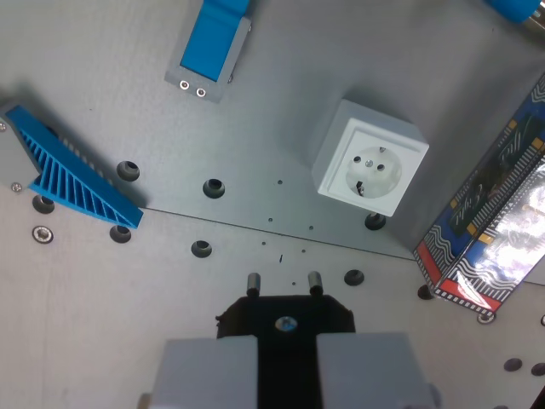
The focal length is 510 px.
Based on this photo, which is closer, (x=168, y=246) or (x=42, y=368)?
(x=168, y=246)

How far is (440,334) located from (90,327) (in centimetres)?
33.9

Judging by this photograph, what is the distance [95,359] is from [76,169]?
21.1cm

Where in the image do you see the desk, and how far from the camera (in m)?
(128, 94), 0.378 m

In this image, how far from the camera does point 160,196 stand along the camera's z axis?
417 millimetres

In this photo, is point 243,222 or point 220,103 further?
point 243,222

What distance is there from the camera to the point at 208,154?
40.2 cm

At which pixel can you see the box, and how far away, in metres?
(497, 226), 0.373 metres

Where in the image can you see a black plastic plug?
(285, 315)

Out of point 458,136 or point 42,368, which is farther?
point 42,368

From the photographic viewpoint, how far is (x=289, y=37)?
362mm

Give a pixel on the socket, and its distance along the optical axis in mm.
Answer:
(370, 158), 371 mm

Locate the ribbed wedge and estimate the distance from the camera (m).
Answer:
(77, 175), 0.376 m

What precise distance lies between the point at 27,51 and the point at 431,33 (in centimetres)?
29.3

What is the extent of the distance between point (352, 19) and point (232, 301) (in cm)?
26.6

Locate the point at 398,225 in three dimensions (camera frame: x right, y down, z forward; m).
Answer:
(0.100, 0.011, 0.438)

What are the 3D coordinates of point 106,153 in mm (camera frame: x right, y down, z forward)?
(-142, -47, 400)

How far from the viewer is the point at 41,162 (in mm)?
373

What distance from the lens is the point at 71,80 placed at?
373 millimetres

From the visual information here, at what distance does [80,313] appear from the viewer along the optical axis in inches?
18.44

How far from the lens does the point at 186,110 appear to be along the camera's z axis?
385 millimetres

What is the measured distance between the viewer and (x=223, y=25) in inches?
12.69
